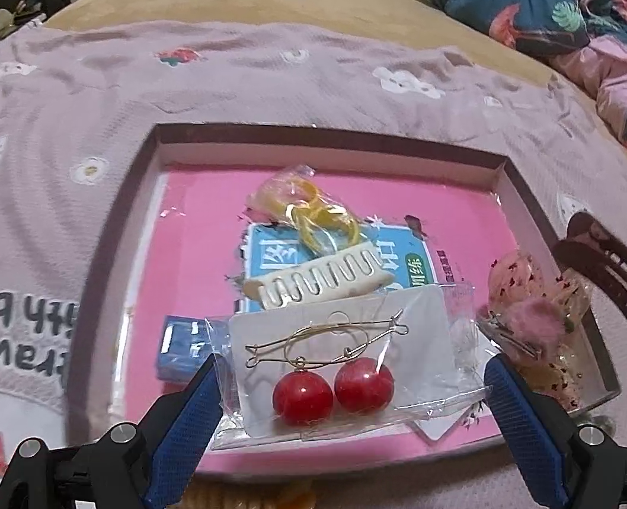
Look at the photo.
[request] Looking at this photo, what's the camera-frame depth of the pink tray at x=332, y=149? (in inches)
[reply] 11.0 in.
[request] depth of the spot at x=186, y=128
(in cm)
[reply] 25.3 cm.
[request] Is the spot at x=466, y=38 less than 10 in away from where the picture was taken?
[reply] No.
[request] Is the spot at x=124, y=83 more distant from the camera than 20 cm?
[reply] Yes.
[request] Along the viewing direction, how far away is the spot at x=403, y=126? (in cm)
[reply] 34.4 cm.
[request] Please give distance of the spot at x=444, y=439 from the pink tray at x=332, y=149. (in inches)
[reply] 8.7 in.
